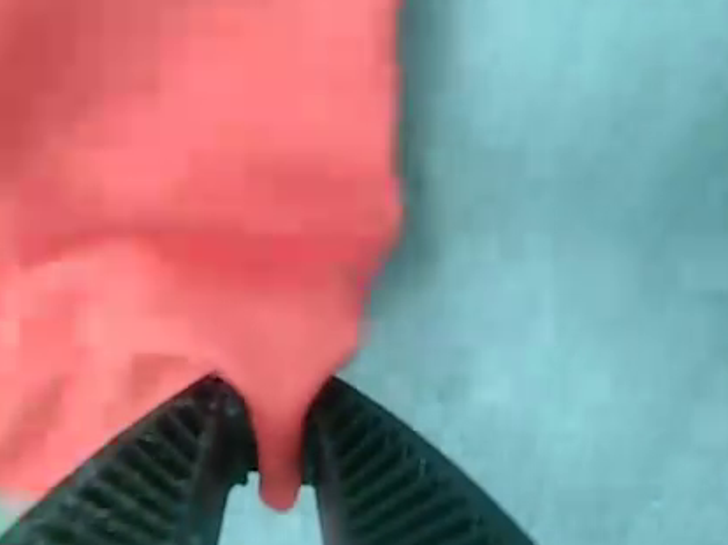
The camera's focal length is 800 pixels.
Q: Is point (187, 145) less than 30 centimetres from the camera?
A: Yes
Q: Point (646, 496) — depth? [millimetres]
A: It's 192 millimetres away.
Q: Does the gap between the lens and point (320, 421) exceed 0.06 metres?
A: Yes
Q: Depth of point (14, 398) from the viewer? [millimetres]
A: Around 167 millimetres.
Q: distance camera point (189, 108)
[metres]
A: Looks like 0.15 metres.
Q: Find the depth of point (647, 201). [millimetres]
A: About 168 millimetres.
